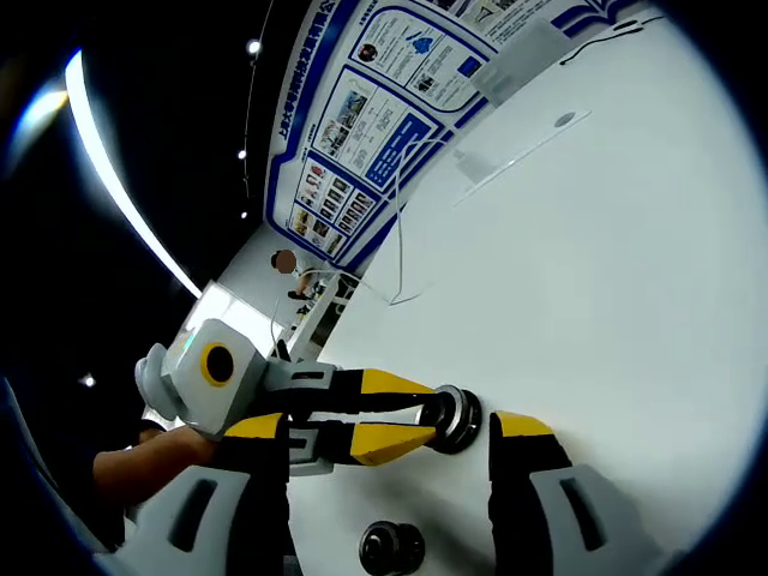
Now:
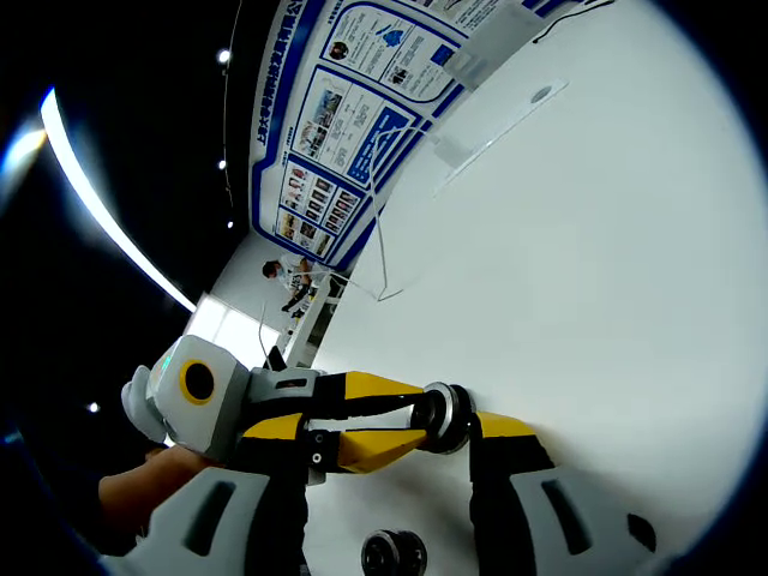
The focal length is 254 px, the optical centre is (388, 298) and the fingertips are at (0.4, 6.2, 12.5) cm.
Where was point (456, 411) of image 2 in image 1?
[465, 413]
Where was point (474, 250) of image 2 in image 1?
[491, 265]
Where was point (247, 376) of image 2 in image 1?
[264, 364]
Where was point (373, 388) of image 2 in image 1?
[389, 385]
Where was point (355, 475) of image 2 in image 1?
[362, 468]
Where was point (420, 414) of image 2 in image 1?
[430, 413]
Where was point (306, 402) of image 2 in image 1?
[321, 394]
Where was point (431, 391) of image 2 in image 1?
[442, 393]
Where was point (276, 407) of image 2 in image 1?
[288, 397]
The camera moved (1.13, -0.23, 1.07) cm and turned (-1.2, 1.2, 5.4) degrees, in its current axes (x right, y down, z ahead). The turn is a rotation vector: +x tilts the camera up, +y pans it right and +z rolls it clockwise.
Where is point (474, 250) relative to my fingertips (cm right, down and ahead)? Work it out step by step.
Same point in image 1: (491, 265)
Lens distortion: small
Without the rotation = (491, 265) rotated by (1.2, -1.2, -5.4) degrees = (481, 251)
Shift in x = 481 - 474 = 7 px, too small to triangulate
Depth ≈ 21.2 cm
Right of the camera ≈ 7.5 cm
Down from the camera ≈ -4.2 cm
From the fingertips = (right, down, depth) - fingertips = (7.5, -4.2, 21.2) - (0.4, 6.2, 12.5) = (7.1, -10.4, 8.7) cm
Would closing now pinch that exact spot? no
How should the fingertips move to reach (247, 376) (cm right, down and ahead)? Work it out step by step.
Same point in image 1: (264, 364)
Lens distortion: too large to triangulate
Depth ≈ 15.5 cm
Right of the camera ≈ -10.0 cm
Down from the camera ≈ 5.6 cm
From the fingertips = (right, down, depth) - fingertips = (-10.0, 5.6, 15.5) - (0.4, 6.2, 12.5) = (-10.4, -0.6, 3.0) cm
Would closing now pinch that exact spot? no
